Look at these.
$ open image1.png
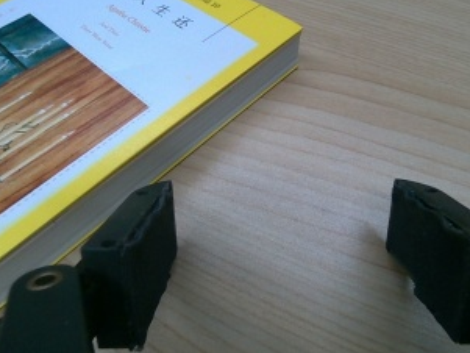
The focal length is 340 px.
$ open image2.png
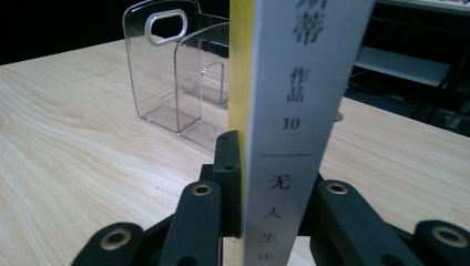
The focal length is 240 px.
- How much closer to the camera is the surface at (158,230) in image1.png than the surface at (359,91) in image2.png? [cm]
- 192.3 cm
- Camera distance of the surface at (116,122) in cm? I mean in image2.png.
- 34.0 cm
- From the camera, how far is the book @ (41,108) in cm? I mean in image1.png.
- 11.8 cm
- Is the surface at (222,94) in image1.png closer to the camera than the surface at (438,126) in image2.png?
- Yes
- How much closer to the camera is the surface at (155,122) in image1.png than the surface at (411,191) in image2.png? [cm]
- 16.5 cm
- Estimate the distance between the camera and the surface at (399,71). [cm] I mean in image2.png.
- 160.7 cm
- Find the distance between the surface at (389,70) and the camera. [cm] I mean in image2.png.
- 162.9 cm
